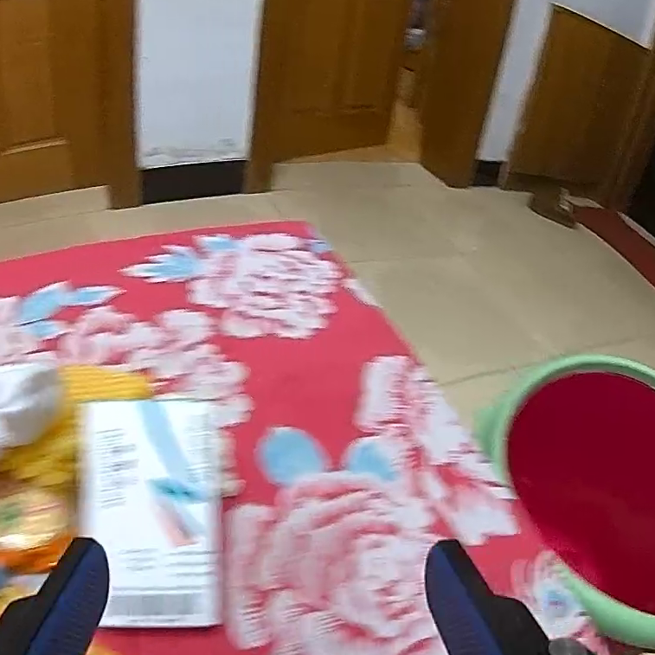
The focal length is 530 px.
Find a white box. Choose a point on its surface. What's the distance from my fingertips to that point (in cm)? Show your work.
Where the fingertips would meet: pixel (271, 546), depth ≈ 13.1 cm
White box: pixel (150, 457), depth ≈ 19.6 cm
Forward = object depth - fingertip depth = 19.6 - 13.1 = 6.5 cm
Right of the fingertips ≈ -4.5 cm
Down from the fingertips ≈ -1.6 cm
Distance = √(forward² + right² + down²) = √(6.5² + (-4.5)² + (-1.6)²) = 8.1 cm
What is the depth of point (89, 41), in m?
1.277
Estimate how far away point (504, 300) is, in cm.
141.4
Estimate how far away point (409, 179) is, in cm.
195.1
